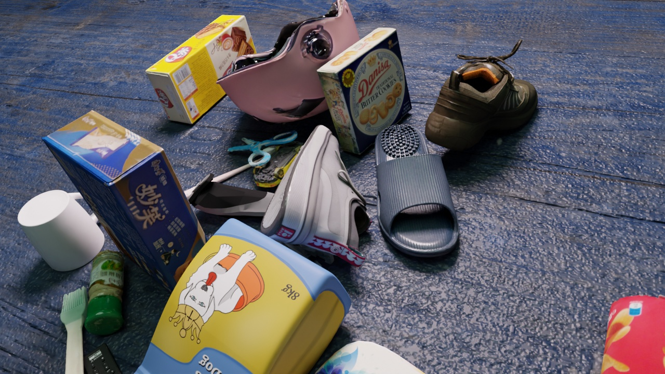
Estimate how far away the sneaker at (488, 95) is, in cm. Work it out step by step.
Edges: (425, 127), (537, 95)
Real size parallel to the image plane ≈ 17.2 cm
Size in pixels = √((537 - 425)² + (127 - 95)²) = 116 px
Focal length ≈ 480 px
Depth = focal length × real size / size in pixels = 480 × 17.2 / 116 = 71.2 cm
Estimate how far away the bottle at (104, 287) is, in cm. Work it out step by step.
Edges: (105, 250), (104, 335)
Real size parallel to the image plane ≈ 10.8 cm
Size in pixels = √((105 - 104)² + (335 - 250)²) = 85 px
Depth = focal length × real size / size in pixels = 480 × 10.8 / 85 = 61.0 cm
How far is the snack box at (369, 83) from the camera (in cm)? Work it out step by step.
Edges: (393, 28), (348, 152)
Real size parallel to the image plane ≈ 20.6 cm
Size in pixels = √((393 - 348)² + (152 - 28)²) = 132 px
Depth = focal length × real size / size in pixels = 480 × 20.6 / 132 = 74.9 cm
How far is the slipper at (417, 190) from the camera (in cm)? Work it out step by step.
Edges: (403, 124), (424, 257)
Real size parallel to the image plane ≈ 18.4 cm
Size in pixels = √((424 - 403)² + (257 - 124)²) = 135 px
Depth = focal length × real size / size in pixels = 480 × 18.4 / 135 = 65.4 cm
